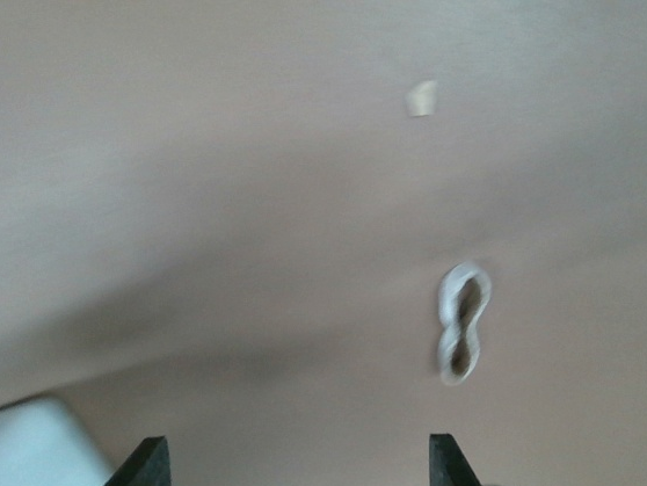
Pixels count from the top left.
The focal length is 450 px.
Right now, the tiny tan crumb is 17.9cm from the gripper tips.
